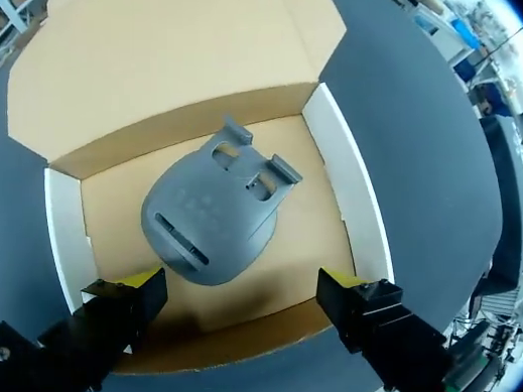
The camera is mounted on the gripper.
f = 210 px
Can I get the width of the grey metal phone stand at column 213, row 216? (in centimeters) Leave out the unit.
8.8

